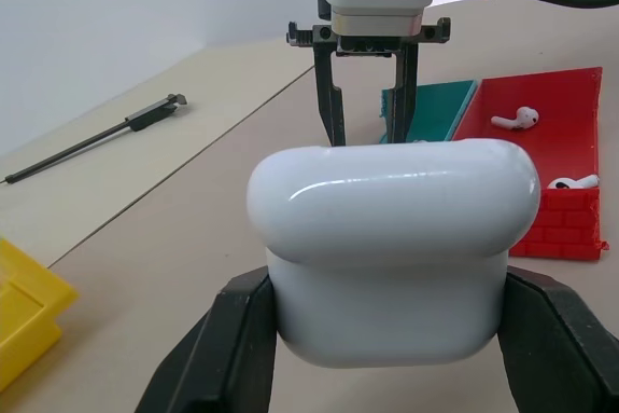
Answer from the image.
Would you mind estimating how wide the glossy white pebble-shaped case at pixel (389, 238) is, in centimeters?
4.5
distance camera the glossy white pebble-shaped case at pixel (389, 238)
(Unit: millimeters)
70
